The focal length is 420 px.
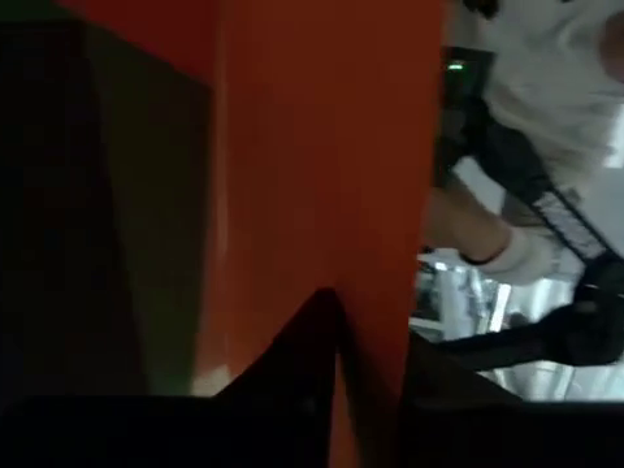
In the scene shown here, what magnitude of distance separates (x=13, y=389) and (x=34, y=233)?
0.173 ft

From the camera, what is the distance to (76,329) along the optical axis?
0.528 ft

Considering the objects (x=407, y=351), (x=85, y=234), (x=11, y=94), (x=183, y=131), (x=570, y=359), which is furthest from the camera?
(x=570, y=359)

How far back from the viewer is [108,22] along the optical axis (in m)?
0.163

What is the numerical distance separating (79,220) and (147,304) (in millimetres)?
62

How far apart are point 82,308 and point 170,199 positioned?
6.8 centimetres

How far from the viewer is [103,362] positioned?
0.586 feet

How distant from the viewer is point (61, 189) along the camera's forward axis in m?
0.147

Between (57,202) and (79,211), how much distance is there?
11mm

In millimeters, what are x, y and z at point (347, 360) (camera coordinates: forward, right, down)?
(91, 8, 27)

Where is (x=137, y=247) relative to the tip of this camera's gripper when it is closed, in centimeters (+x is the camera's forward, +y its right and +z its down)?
(8.1, -8.7, -1.4)

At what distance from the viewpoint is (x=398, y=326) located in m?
0.078

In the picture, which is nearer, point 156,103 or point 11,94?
point 11,94

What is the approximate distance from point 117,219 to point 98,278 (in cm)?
2.6

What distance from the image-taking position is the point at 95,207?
0.163 meters

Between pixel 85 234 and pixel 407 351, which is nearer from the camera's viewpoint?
pixel 407 351

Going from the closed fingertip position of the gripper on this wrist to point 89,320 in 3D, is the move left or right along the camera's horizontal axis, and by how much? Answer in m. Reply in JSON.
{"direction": "left", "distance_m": 0.097}

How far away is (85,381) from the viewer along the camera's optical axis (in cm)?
16.9

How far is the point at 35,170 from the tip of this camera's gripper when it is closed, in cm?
10.9

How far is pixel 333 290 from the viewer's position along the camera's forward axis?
104 millimetres

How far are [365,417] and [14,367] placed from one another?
0.404 ft

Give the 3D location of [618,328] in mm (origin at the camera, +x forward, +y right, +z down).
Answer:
(468, 336, 104)

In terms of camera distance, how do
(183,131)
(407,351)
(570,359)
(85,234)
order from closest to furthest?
(407,351)
(85,234)
(183,131)
(570,359)

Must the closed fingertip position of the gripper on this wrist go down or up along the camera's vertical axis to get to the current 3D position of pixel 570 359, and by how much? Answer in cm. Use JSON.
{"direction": "down", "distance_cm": 12.3}

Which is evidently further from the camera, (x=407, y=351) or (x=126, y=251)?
(x=126, y=251)

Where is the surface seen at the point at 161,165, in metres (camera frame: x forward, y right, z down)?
(0.198, -0.072, -0.032)

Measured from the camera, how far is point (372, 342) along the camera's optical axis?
0.257 feet
